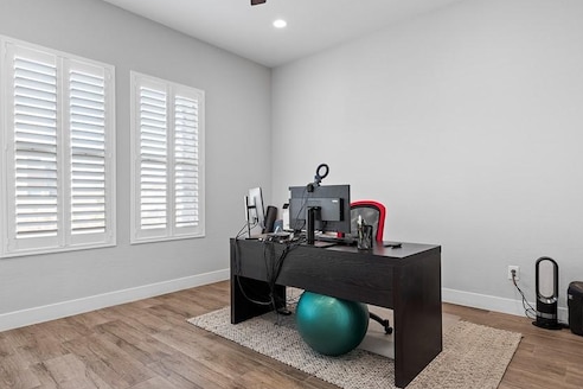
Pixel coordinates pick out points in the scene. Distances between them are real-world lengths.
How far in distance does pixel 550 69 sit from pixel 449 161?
3.79ft

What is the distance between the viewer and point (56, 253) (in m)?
3.26

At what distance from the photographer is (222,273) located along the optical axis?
4.79m

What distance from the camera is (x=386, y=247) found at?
2.56 metres

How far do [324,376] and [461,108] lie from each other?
117 inches

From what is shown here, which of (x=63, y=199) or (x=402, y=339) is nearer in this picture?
(x=402, y=339)

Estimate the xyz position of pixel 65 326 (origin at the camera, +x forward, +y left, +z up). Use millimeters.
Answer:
(3051, 1982, -1160)

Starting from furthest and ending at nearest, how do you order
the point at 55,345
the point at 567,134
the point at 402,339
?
the point at 567,134 → the point at 55,345 → the point at 402,339

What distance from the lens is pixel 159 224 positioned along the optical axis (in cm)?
410

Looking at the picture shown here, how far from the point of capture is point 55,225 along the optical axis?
10.6ft

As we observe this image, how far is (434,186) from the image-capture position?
3907 millimetres

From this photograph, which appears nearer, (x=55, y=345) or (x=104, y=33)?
(x=55, y=345)

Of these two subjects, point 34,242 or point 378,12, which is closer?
point 34,242

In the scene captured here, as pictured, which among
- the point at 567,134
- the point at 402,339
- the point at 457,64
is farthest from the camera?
the point at 457,64

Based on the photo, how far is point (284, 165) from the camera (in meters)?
5.40

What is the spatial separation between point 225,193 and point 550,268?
3679 mm

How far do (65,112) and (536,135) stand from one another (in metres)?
4.39

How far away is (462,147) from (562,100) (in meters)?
0.88

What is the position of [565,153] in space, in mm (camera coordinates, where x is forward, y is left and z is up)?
(3154, -2402, 357)

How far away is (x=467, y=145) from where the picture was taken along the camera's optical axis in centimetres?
369

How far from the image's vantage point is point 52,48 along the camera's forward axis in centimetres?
325

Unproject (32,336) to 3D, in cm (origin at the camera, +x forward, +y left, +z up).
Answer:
(283, 211, -116)

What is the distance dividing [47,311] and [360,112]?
13.1ft
